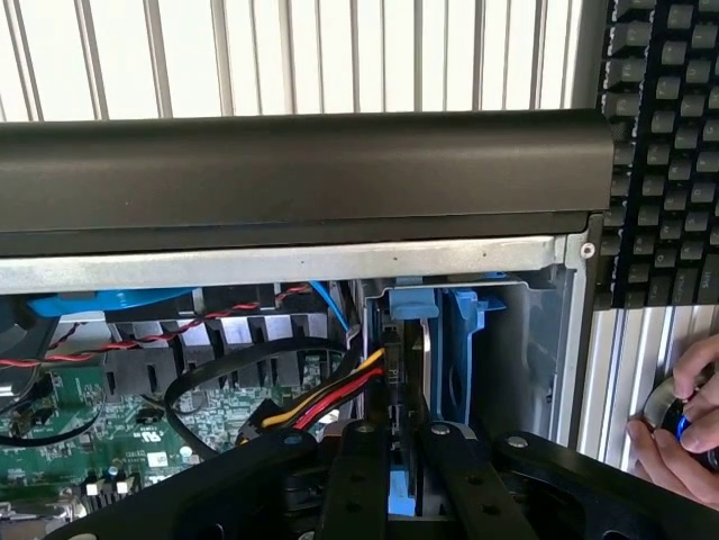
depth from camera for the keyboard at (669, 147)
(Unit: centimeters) 27.2 centimeters
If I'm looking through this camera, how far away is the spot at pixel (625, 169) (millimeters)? 279 millimeters
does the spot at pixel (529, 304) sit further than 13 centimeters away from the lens yes
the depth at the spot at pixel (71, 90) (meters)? 0.277 meters
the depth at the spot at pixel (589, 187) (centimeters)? 13.4 centimeters
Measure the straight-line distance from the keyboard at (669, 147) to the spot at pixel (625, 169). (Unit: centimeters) 2.7 centimeters
